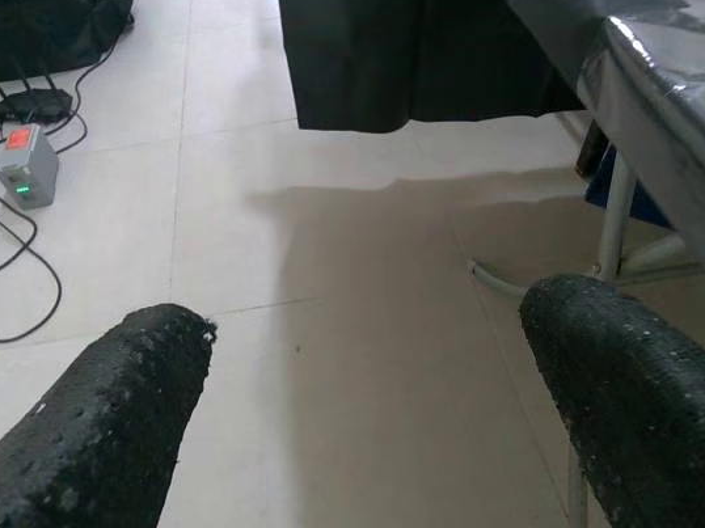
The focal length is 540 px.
Question: How far away does the spot at pixel x=256, y=265 sit from the point where this was shot?
Answer: 100.1 cm

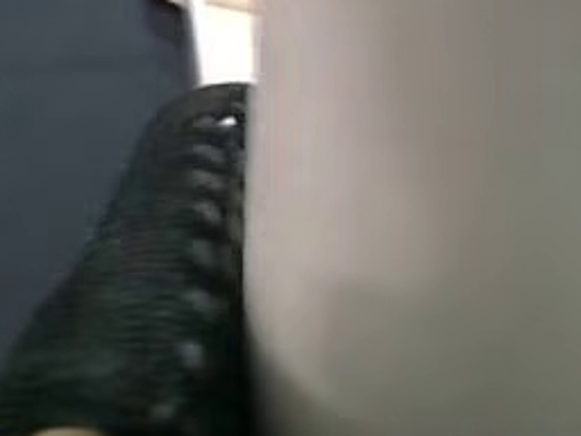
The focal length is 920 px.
Question: How far away does the spot at pixel x=255, y=187 sit from the point where this was shot?
Answer: 5.9 cm

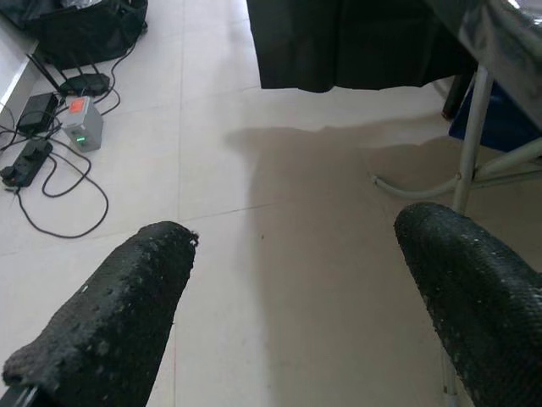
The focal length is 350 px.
Question: How far away does the spot at pixel x=150, y=214 sit from the point where this was shot?
Answer: 98.5 cm

